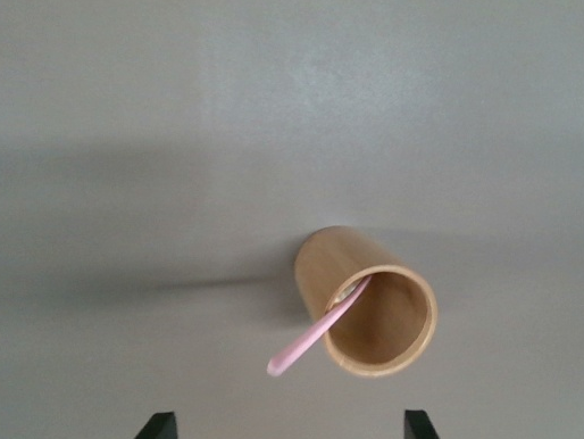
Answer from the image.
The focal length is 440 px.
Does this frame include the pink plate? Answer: no
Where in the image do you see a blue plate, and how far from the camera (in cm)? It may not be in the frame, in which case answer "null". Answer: null
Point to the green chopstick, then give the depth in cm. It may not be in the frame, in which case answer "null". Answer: null
